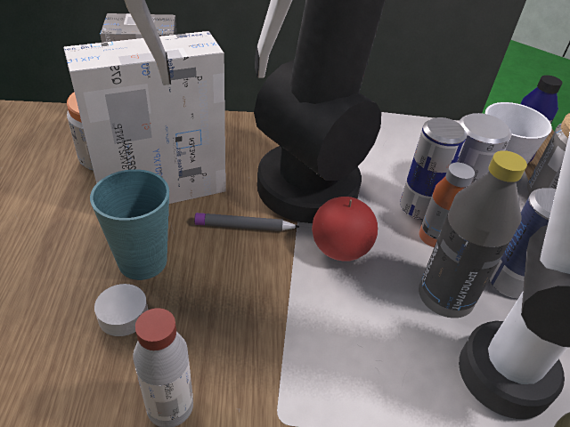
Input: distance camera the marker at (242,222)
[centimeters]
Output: about 64.7 centimetres
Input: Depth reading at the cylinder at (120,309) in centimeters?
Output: about 53.1 centimetres
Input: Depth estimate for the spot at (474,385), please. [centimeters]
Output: about 50.1 centimetres
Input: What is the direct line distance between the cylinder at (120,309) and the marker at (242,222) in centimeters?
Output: about 18.7 centimetres
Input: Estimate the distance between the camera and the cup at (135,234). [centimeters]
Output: about 52.3 centimetres
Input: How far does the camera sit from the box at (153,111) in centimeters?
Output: about 57.9 centimetres
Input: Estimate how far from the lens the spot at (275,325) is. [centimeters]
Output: about 55.6 centimetres
